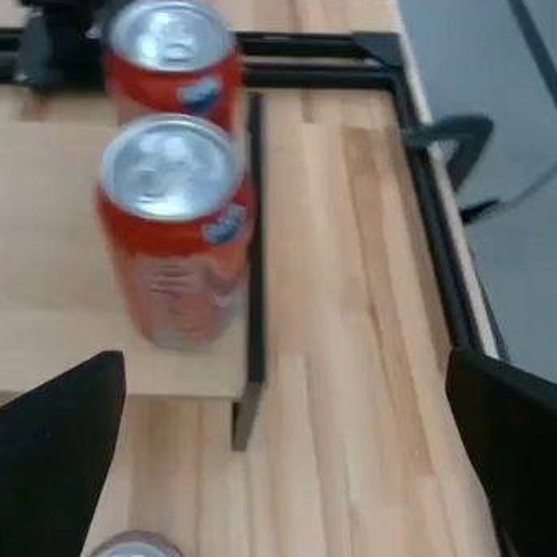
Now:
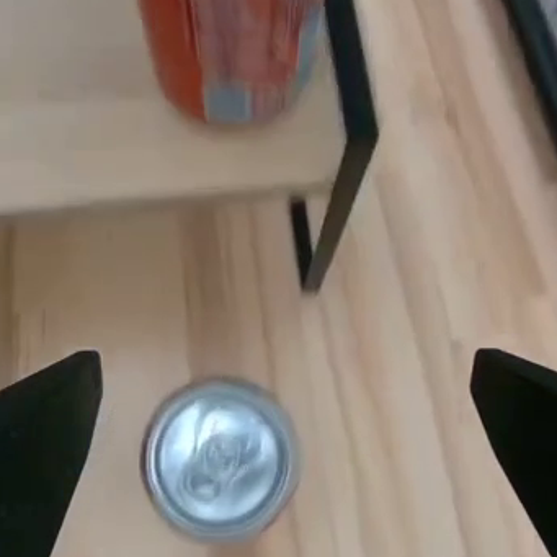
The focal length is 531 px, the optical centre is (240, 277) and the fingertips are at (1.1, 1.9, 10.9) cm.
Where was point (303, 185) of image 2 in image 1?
[221, 397]
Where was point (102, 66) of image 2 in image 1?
[81, 289]
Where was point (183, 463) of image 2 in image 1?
out of view
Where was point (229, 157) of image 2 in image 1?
[170, 368]
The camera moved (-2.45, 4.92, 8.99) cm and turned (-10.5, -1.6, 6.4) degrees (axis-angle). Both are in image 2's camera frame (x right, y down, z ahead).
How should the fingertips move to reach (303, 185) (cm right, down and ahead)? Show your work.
Match in image 1: (221, 397)
Lens distortion: small
Without the rotation = (221, 397) rotated by (10.5, 1.6, -6.4) degrees = (244, 298)
Shift in y = 298 - 185 = 113 px
Pixels from centre = 298 - 277 = 21 px
Depth = (focal length × move down - pixels from centre × move ahead) / shift = (531 × 4.92 - 21 × 8.99) / 113 = (2612.52 - 188.79) / 113 = 2423.73 / 113 = 21.4 cm
Right of the camera = (x - centre x) × depth / focal length = (303 - 240) × 21.4 / 531 = 2.5 cm
Down from the camera = (y - centre y) × depth / focal length = (185 - 277) × 21.4 / 531 = -3.7 cm
From the fingertips = (right, down, depth) - fingertips = (2.5, -3.7, 21.4) - (1.1, 1.9, 10.9) = (1.4, -5.6, 10.5) cm
Is that point where the fingertips would close? no
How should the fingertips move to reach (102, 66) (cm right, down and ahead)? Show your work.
Match in image 1: (81, 289)
Lens distortion: small
Without the rotation = (81, 289) rotated by (10.5, 1.6, -6.4) degrees = (92, 208)
Shift in y = 208 - 66 = 142 px
Pixels from centre = 208 - 277 = -69 px
Depth = (focal length × move down - pixels from centre × move ahead) / shift = (531 × 4.92 - (-69) × 8.99) / 142 = (2612.52 - (-620.31)) / 142 = 3232.83 / 142 = 22.8 cm
Right of the camera = (x - centre x) × depth / focal length = (102 - 240) × 22.8 / 531 = -5.9 cm
Down from the camera = (y - centre y) × depth / focal length = (66 - 277) × 22.8 / 531 = -9.1 cm
From the fingertips = (right, down, depth) - fingertips = (-5.9, -9.1, 22.8) - (1.1, 1.9, 10.9) = (-7.0, -11.0, 11.9) cm
Is that point where the fingertips would close? no
